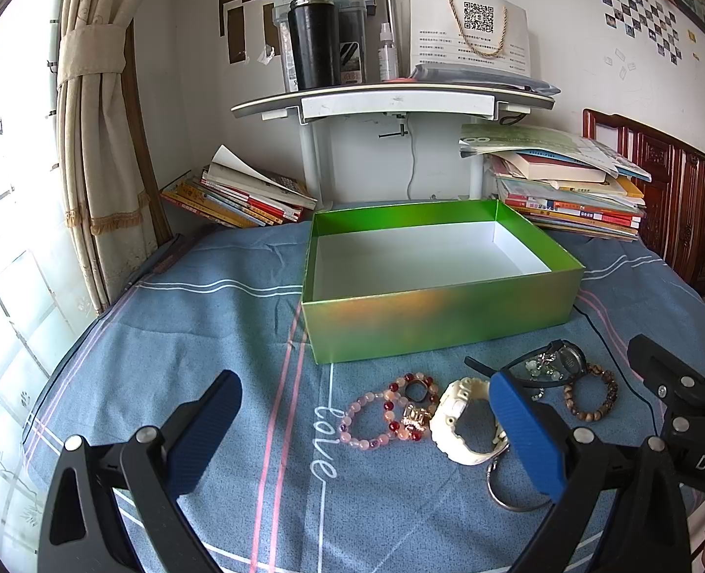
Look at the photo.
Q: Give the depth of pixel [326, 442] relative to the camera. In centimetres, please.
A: About 21.2 cm.
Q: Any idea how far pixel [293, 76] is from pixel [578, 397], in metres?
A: About 0.569 m.
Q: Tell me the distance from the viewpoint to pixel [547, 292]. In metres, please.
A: About 0.251 m.
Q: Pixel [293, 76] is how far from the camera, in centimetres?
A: About 40.0 cm.
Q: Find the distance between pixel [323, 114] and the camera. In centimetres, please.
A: About 34.0 cm.
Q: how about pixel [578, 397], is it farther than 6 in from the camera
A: Yes.
